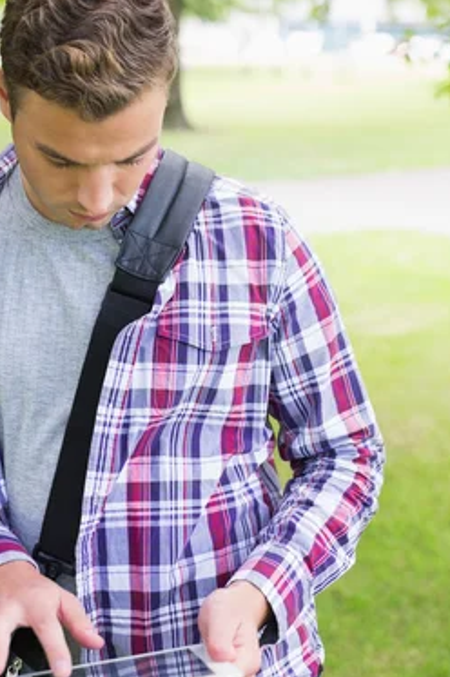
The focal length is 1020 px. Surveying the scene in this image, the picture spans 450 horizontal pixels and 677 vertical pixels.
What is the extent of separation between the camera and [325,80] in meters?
47.8

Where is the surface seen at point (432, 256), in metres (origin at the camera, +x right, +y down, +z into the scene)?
(2.20, -0.87, 10.80)

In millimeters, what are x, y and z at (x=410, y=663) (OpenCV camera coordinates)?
(724, 1264, 4009)

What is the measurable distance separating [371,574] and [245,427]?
10.8 ft

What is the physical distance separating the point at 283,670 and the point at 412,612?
9.61ft

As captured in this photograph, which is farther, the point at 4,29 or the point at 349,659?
the point at 349,659

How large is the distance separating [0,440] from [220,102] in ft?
113

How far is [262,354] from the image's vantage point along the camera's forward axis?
5.14 ft

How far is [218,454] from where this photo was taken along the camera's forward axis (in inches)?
60.8

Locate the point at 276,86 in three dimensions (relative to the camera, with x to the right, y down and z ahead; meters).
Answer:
(2.24, -10.90, 43.86)

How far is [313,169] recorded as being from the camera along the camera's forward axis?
1782 cm

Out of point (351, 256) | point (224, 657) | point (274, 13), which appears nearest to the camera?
point (224, 657)

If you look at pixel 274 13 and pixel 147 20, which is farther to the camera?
pixel 274 13

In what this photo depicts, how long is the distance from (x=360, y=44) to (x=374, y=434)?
202 ft

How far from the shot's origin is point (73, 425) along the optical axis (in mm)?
1511

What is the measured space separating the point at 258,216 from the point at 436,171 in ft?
55.1

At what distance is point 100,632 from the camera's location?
1.52 metres

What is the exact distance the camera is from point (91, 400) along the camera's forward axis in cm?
150

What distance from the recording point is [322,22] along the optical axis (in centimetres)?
702

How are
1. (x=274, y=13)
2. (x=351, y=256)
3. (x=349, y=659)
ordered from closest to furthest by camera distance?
(x=349, y=659) < (x=351, y=256) < (x=274, y=13)

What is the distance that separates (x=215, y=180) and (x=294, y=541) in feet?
1.84

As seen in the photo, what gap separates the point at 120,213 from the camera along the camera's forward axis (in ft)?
5.09
